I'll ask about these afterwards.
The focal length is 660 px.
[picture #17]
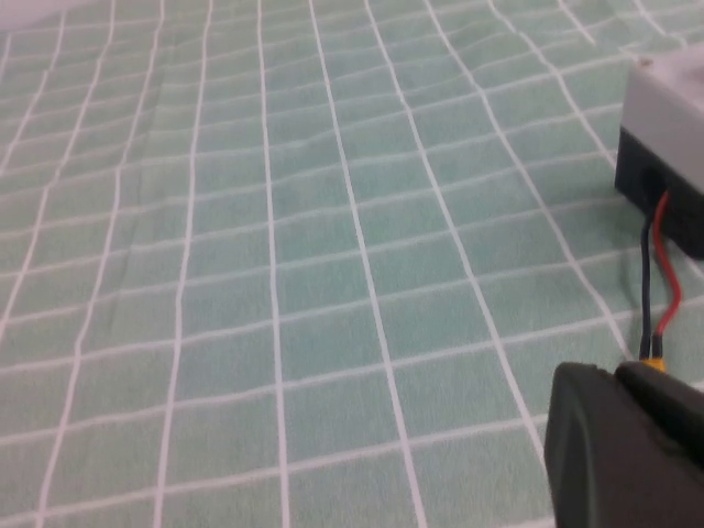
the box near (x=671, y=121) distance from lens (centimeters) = 28.6
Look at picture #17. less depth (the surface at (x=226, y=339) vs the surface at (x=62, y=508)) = surface at (x=62, y=508)
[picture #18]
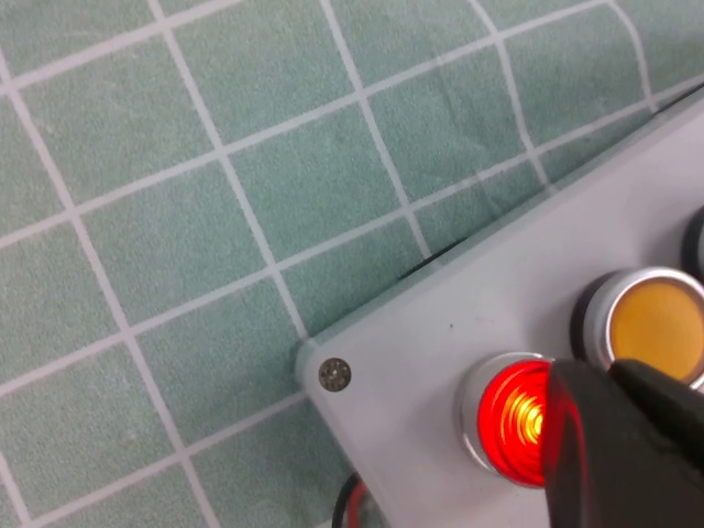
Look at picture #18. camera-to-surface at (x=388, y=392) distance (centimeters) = 14.2
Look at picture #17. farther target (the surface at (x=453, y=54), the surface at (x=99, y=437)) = surface at (x=453, y=54)
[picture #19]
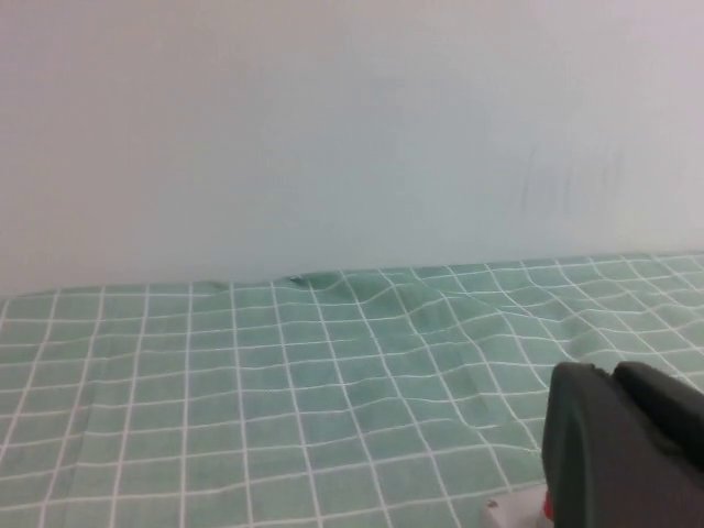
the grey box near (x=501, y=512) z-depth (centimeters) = 39.4
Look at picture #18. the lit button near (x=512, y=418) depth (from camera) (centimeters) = 12.9
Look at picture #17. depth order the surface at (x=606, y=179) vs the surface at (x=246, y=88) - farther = surface at (x=246, y=88)
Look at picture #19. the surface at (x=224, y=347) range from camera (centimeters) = 68.0
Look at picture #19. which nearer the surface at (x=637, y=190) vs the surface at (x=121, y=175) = surface at (x=121, y=175)
